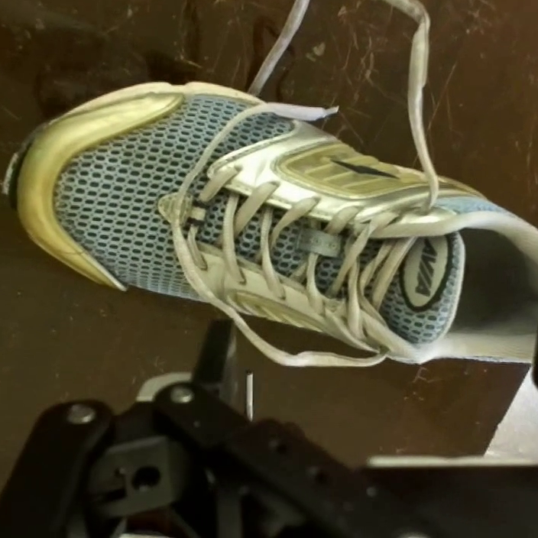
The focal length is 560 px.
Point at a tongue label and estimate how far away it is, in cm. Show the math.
Location: (428, 260)
Endpoints: (425, 238), (425, 309)
Size in pixels = 309 − 238 = 71 px
Actual size ≈ 3.0 cm
Depth = focal length × actual size ÷ size in pixels = 560 × 3.0 ÷ 71 = 23.7 cm
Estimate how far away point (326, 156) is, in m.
0.256
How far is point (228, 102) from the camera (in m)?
0.256
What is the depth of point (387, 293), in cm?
23.2
